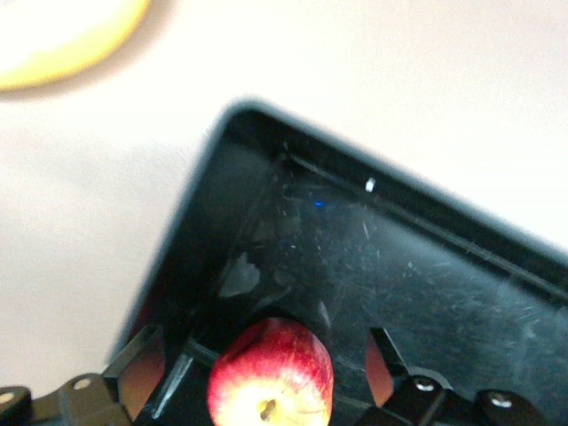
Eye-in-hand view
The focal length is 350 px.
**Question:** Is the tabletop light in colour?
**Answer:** Yes, it's pale.

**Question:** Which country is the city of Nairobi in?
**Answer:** Nairobi is in Kenya.

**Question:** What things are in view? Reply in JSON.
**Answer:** ["apple", "black tray", "gripper fingers", "curved yellow object", "pale surface"]

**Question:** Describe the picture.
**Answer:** A robot gripper is positioned around a red and yellow apple in a black tray on a pale surface, with part of a curved yellow object at the top left.

**Question:** left/right + up/down from the tool axis to the apple located at (271, 386)
In centimeters, please. Digits only. Count right and down as positive.
**Answer:** 0.2, 2.4

**Question:** How far should the end effector advance along its axis to be level with the apple located at (271, 386), in centimeters? Digits only.
**Answer:** 0.6

